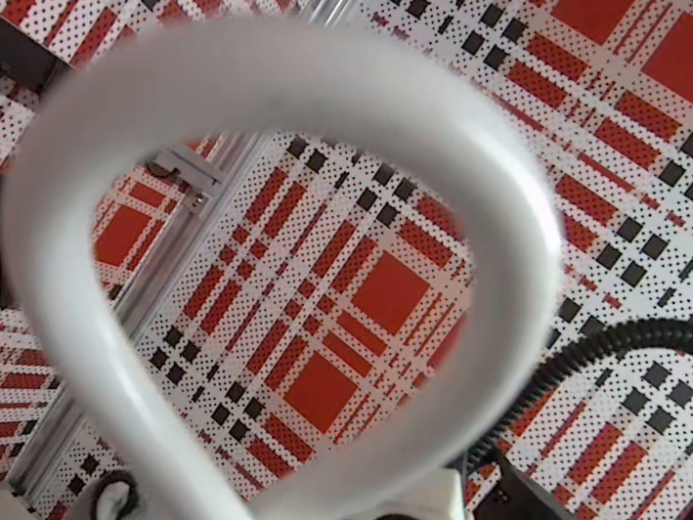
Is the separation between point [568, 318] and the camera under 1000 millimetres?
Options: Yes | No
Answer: Yes
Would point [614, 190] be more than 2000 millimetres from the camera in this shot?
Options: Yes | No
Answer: No
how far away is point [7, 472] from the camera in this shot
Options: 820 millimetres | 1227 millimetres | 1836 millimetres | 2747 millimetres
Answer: 820 millimetres
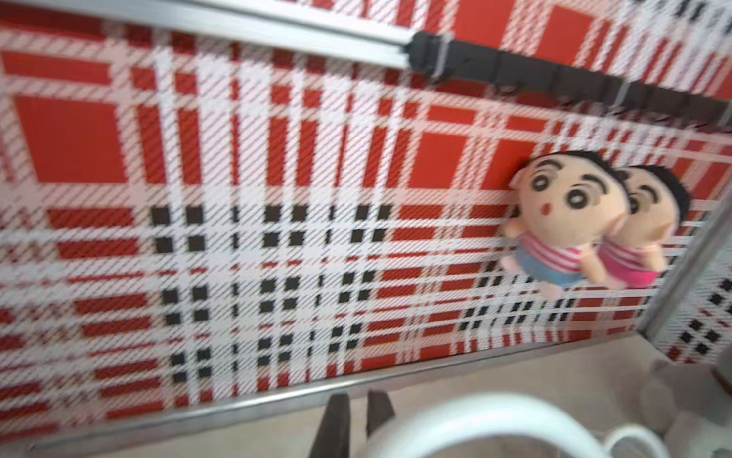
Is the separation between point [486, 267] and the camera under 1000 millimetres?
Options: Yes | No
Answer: Yes
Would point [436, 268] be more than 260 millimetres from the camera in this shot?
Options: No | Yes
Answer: Yes
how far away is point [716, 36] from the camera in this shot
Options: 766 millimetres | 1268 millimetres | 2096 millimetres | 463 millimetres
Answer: 463 millimetres
